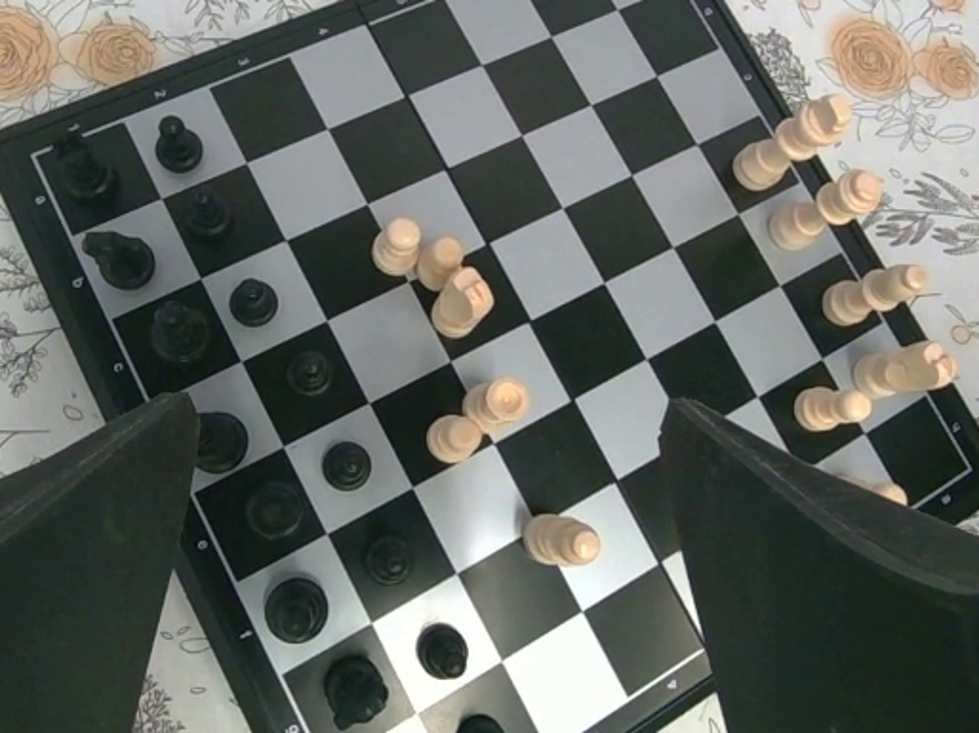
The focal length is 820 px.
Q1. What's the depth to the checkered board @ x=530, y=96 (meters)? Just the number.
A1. 0.311

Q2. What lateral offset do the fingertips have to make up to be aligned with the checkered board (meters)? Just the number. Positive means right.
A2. +0.035

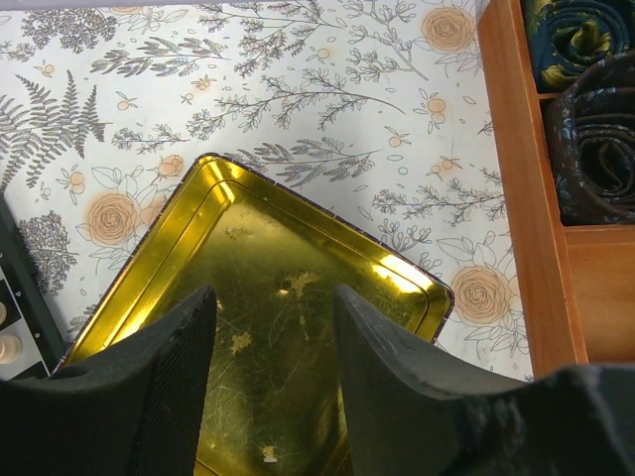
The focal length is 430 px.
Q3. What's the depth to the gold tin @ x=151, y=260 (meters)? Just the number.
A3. 0.266

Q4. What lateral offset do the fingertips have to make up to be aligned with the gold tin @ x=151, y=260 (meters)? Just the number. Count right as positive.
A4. -0.077

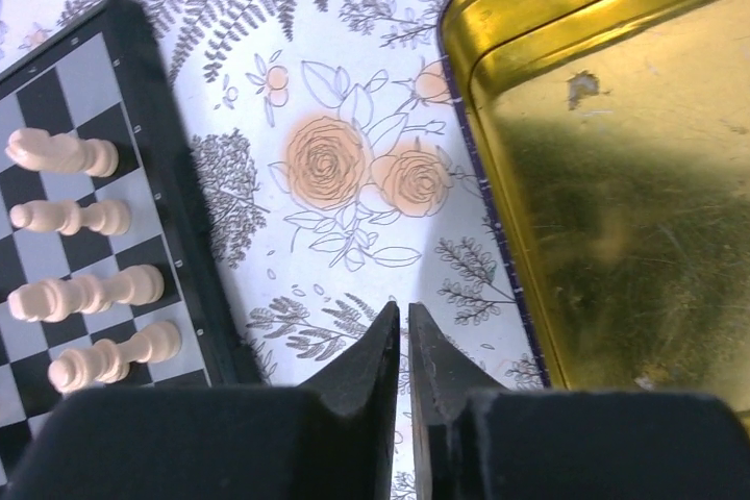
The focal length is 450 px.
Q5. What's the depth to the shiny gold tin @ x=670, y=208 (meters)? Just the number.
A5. 0.150

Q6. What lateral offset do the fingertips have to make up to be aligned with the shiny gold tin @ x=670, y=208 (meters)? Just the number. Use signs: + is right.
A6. +0.089

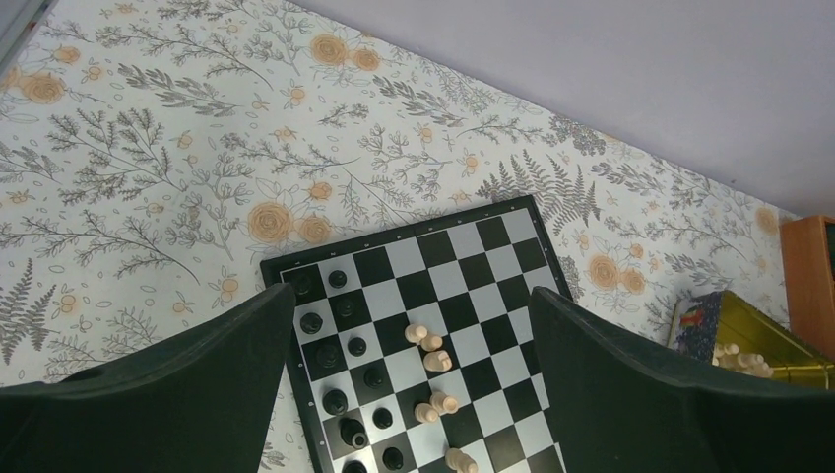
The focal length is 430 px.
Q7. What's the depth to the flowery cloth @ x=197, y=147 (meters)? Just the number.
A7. 0.385

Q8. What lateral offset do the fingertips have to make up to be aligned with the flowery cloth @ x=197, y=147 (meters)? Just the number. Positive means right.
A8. -0.202

